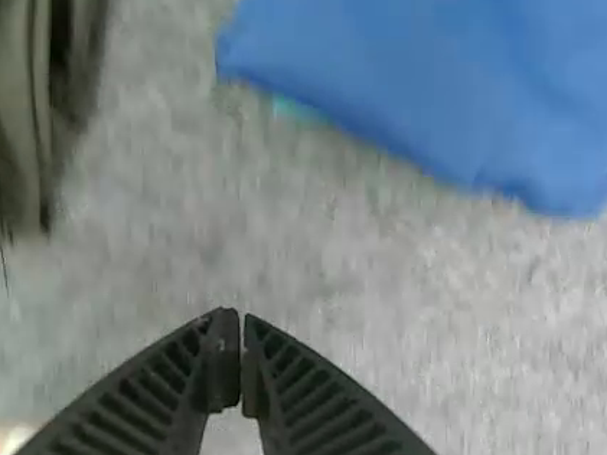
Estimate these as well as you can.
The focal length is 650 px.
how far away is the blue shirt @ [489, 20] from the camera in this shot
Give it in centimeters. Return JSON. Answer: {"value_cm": 21.4}
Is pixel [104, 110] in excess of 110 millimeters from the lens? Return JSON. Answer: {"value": true}
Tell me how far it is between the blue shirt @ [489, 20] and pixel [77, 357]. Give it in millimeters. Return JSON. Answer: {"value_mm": 185}
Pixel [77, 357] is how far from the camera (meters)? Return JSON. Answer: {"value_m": 0.236}
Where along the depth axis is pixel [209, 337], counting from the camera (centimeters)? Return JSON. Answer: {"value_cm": 12.5}
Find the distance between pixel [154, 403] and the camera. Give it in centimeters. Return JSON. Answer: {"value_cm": 10.2}
